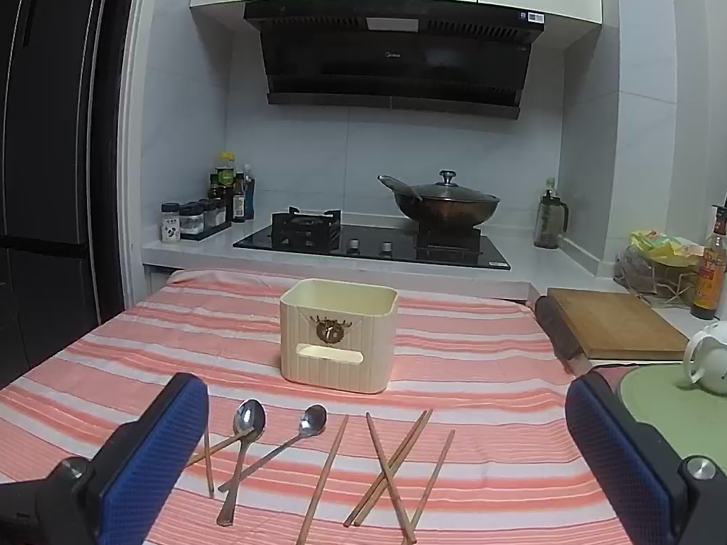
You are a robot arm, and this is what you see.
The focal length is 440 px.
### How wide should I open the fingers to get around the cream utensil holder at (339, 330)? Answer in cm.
~16.2 cm

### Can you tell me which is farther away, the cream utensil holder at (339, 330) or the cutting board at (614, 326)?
the cutting board

